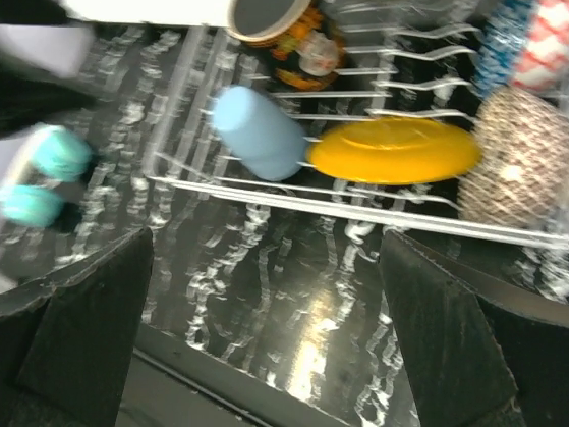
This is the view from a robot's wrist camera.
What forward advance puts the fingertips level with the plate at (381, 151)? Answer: roughly 14.8 cm
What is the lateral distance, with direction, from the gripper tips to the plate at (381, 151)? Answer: right 9.5 cm
